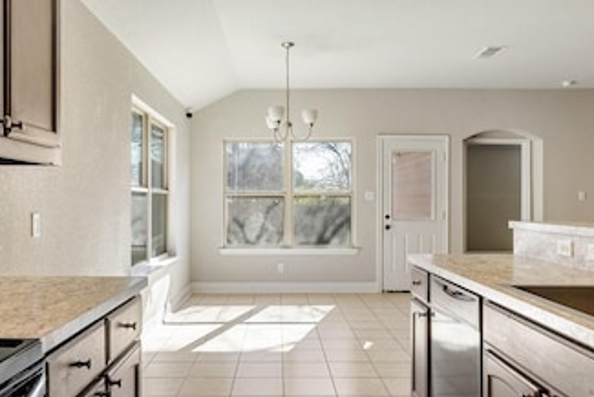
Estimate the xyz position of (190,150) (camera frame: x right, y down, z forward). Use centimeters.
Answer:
(-136, -60, 704)

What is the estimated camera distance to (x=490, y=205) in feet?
27.1

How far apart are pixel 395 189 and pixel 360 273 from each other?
3.86 feet

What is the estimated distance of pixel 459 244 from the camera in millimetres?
7087

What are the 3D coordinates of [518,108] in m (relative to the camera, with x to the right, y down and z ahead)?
(2.88, -1.17, 7.21)

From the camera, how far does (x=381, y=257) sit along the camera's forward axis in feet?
23.2

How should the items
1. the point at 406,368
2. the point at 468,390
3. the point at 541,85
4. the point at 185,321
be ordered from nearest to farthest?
the point at 468,390 → the point at 406,368 → the point at 185,321 → the point at 541,85

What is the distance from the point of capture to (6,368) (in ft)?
3.51

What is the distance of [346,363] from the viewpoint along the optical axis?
13.1 ft

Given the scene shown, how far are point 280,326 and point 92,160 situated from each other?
2522 millimetres

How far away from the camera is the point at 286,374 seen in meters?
3.73

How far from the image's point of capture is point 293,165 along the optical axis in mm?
7197

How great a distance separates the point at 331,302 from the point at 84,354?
5.05 metres

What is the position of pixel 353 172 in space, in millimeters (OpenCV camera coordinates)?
(732, -328, 7134)

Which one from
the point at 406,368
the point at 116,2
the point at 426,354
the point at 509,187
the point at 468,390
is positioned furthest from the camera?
the point at 509,187

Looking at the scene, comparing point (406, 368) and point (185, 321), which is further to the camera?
point (185, 321)

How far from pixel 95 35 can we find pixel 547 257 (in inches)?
113

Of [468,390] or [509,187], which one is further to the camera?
[509,187]

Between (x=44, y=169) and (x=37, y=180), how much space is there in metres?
0.09

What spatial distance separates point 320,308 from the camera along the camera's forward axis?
237 inches

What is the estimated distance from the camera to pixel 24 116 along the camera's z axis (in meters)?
1.79

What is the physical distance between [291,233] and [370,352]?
302 cm

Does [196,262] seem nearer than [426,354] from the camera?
No
